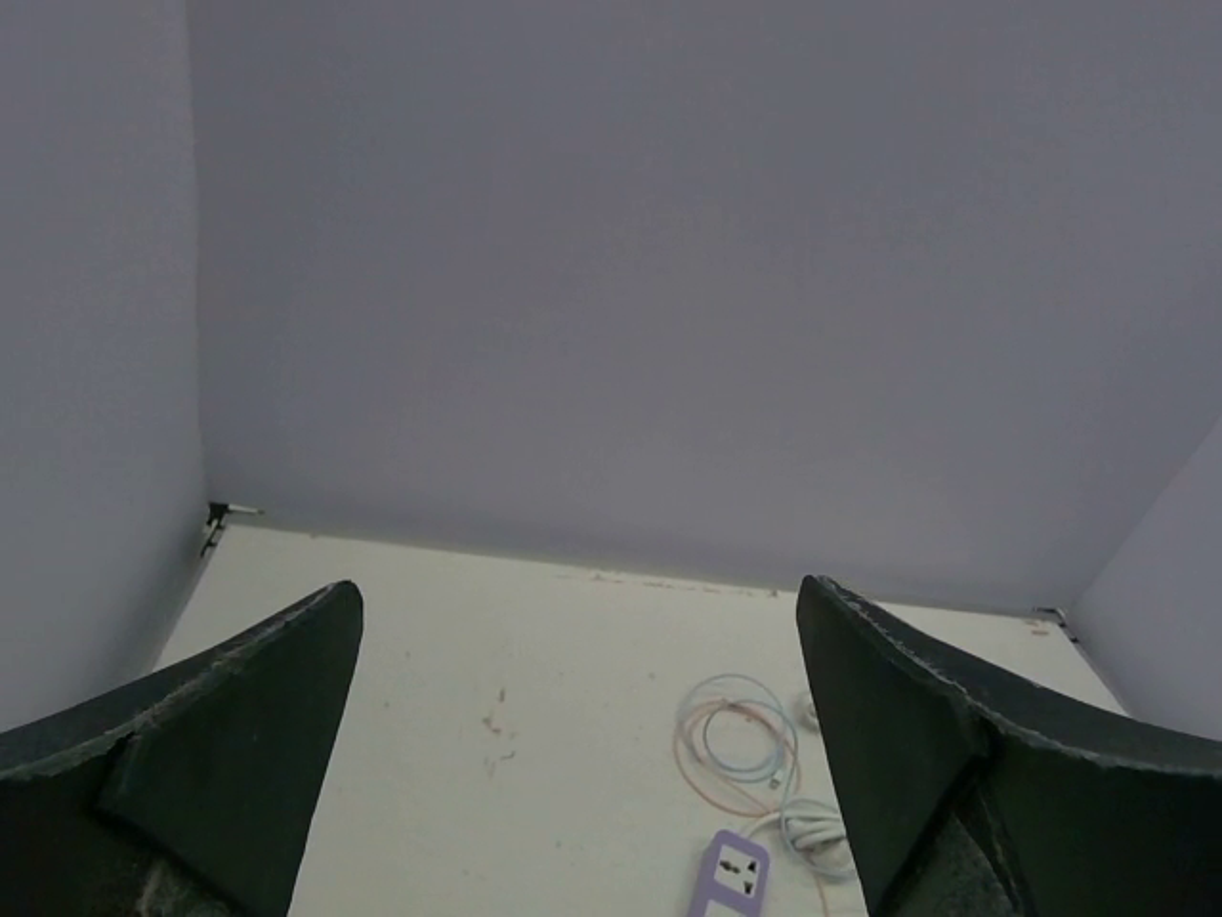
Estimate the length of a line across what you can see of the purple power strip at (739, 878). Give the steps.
Real size ≈ 5.6 cm
Endpoints: (699, 871), (767, 884)
Size in the image = √((767 − 699)² + (884 − 871)²) = 69 px
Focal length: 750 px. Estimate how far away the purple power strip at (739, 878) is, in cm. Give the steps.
Depth = focal length × real size / size in the image = 750 × 5.6 / 69 = 60.9 cm
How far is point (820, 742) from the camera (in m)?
0.767
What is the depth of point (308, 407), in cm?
78.3
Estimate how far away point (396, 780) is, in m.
0.618
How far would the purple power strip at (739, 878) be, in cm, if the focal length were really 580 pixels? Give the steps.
Depth = focal length × real size / size in the image = 580 × 5.6 / 69 = 47.1 cm
